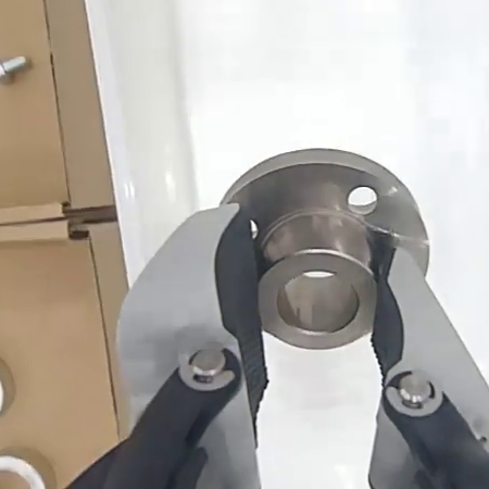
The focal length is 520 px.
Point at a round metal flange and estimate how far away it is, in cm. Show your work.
Position in the image: (321, 210)
Endpoints: (303, 150), (361, 334)
Apparent size = √((361 − 303)² + (334 − 150)²) = 193 px
Actual size ≈ 4.9 cm
Depth = focal length × actual size ÷ apparent size = 520 × 4.9 ÷ 193 = 13.2 cm
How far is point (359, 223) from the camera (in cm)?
12.9
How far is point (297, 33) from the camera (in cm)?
30.3
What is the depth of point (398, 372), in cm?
9.5
